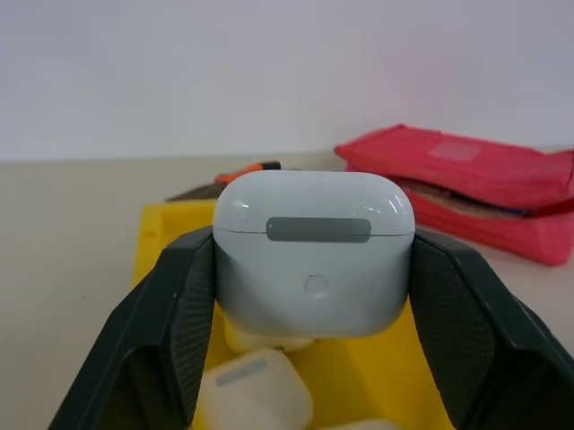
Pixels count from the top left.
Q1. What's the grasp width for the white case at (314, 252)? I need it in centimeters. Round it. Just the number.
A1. 5

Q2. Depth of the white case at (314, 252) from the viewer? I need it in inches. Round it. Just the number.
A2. 3

